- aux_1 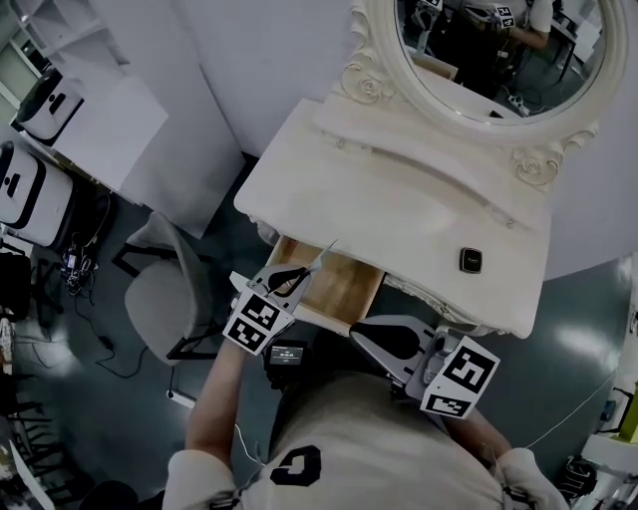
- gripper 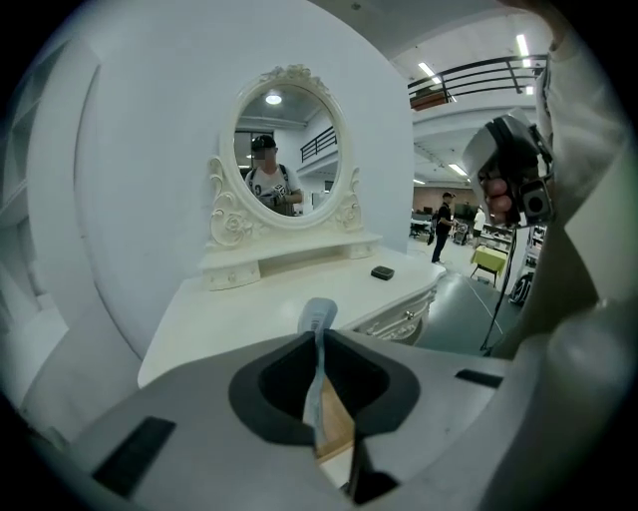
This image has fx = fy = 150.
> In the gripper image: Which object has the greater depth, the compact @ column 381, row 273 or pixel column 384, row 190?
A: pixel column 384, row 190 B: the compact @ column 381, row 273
A
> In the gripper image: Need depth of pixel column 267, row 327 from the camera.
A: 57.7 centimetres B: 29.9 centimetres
B
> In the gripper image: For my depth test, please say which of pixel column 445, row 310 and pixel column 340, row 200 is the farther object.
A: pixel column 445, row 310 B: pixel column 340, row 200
A
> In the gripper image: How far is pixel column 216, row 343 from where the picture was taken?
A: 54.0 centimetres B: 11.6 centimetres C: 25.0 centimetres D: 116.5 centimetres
C
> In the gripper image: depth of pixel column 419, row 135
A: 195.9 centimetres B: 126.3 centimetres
A
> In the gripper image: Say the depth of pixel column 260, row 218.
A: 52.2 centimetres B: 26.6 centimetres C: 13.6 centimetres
A
